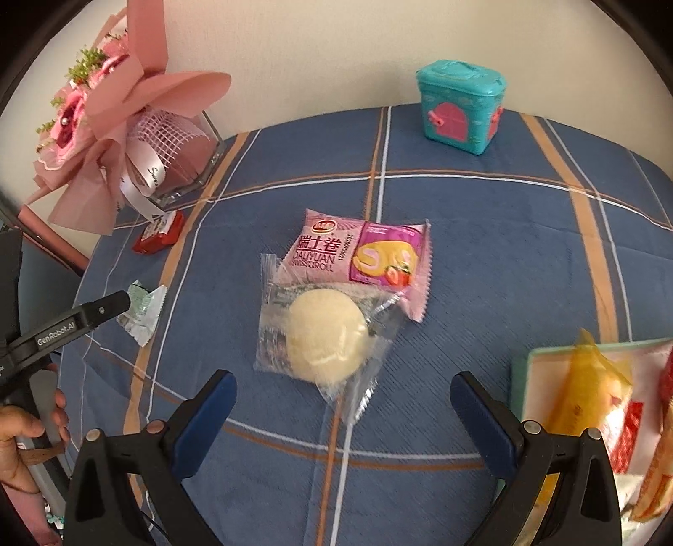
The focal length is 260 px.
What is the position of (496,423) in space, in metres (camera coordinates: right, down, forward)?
(0.050, 0.041, 0.066)

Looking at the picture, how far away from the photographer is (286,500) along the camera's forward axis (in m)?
0.137

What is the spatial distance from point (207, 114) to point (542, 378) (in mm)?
509

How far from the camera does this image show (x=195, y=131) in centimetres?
21.1

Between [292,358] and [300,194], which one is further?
[300,194]

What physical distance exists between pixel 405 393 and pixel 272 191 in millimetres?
230

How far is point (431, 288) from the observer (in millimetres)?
171

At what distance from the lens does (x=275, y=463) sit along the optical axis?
0.491ft

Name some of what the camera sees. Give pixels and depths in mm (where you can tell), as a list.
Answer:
- tray (522,378): 114 mm
- clear-wrapped bun (324,336)
- pink roll pack (358,256): 159 mm
- teal box (461,109): 173 mm
- bench (484,219): 180 mm
- pink bouquet (126,122)

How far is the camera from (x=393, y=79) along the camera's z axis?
24.4cm

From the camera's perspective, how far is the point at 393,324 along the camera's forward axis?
0.146 meters

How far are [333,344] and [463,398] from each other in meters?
0.070

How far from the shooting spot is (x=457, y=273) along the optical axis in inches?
6.68

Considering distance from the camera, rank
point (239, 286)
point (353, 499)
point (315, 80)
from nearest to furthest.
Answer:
point (353, 499)
point (239, 286)
point (315, 80)

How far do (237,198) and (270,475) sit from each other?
275 mm

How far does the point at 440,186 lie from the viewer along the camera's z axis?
202 mm

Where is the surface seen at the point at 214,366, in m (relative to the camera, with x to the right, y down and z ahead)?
(-0.105, 0.058, 0.191)

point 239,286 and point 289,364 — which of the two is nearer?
point 289,364
